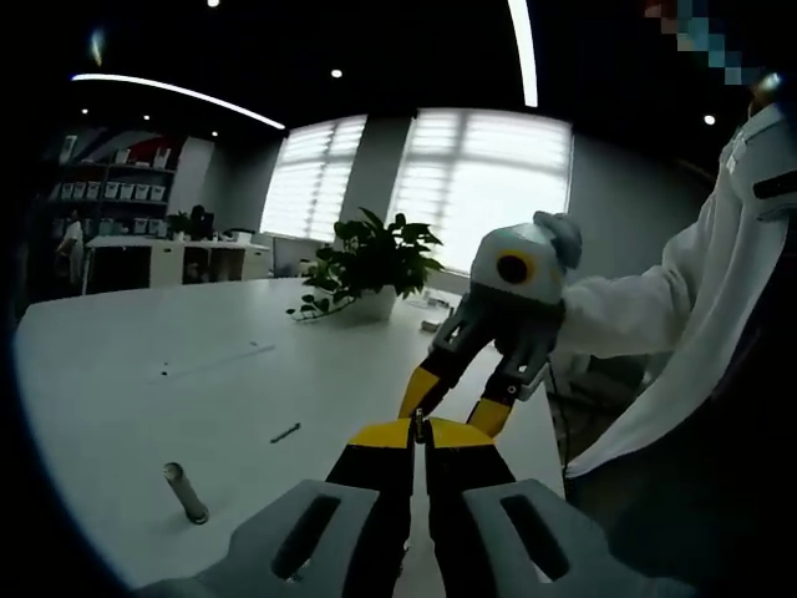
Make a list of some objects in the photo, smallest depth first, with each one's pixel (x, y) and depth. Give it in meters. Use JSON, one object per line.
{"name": "green potted plant", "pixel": [376, 263], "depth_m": 0.812}
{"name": "white window blind", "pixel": [467, 175], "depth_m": 2.366}
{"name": "white window blind", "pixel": [313, 168], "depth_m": 3.161}

